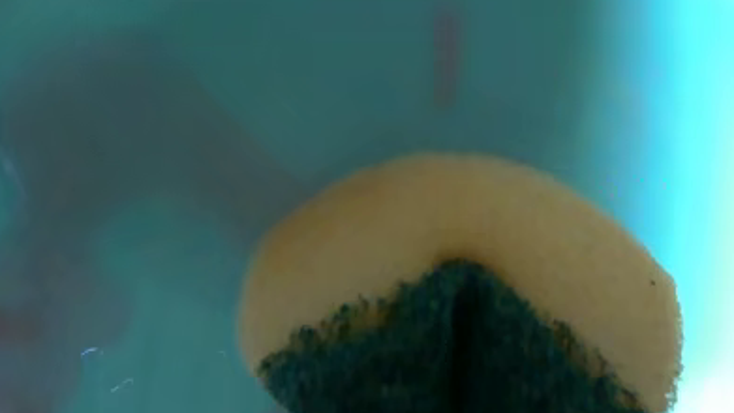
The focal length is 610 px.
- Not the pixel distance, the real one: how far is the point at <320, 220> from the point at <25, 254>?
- 1.6 inches.
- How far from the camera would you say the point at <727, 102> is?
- 4.0 inches.
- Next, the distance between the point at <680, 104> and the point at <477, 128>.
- 1.5 inches.
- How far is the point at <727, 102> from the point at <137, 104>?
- 3.8 inches.
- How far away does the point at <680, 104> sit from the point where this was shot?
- 4.0 inches.
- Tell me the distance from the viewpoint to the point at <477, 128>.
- 3.8 inches.
